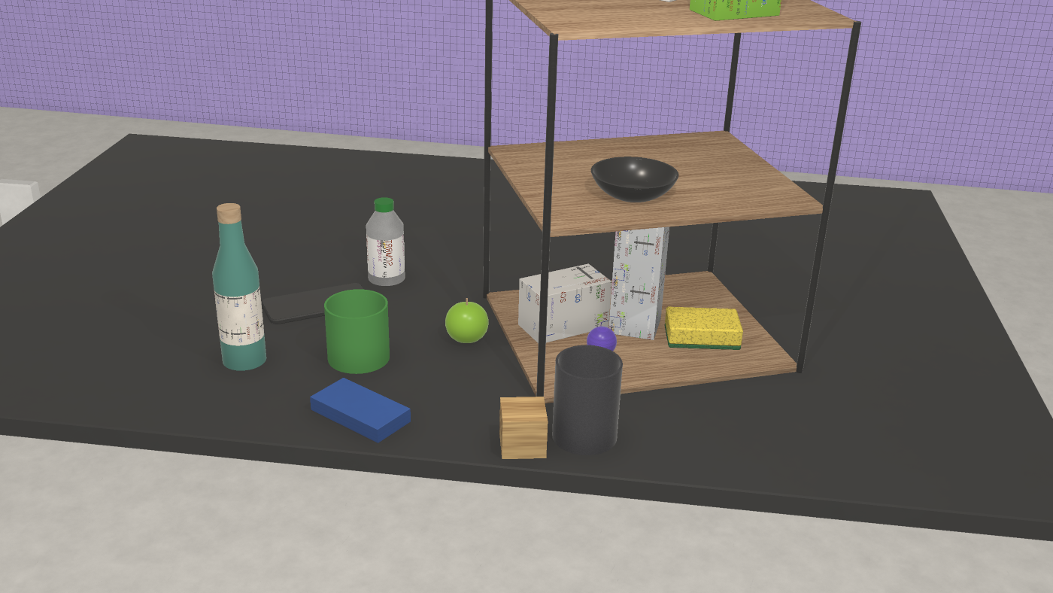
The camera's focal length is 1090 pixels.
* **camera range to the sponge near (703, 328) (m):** 1.57
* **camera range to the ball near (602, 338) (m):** 1.53
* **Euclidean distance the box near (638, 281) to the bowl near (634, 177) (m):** 0.16
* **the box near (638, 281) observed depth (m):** 1.56
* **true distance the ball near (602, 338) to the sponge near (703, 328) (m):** 0.15
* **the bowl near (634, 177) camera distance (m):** 1.48
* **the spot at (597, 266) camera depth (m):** 1.83
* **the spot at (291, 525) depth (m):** 2.55
